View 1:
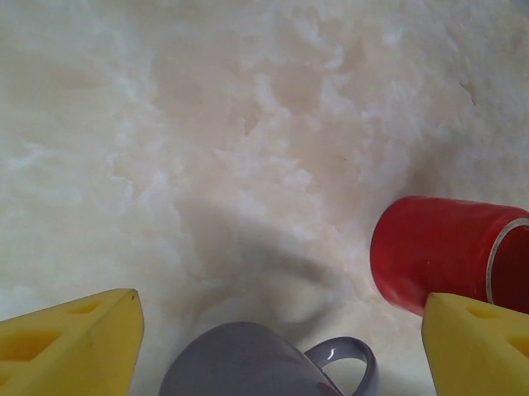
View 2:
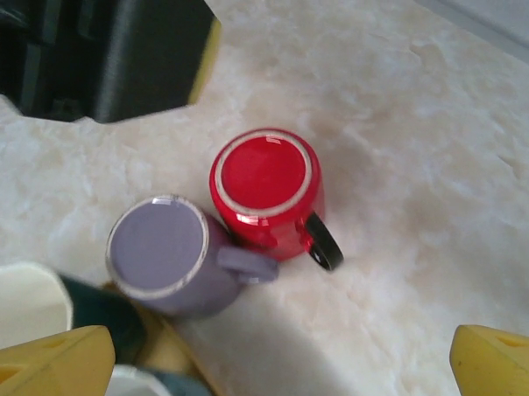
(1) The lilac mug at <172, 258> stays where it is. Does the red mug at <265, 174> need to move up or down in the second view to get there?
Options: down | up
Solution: down
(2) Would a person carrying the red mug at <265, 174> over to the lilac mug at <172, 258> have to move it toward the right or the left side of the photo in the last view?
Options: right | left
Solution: left
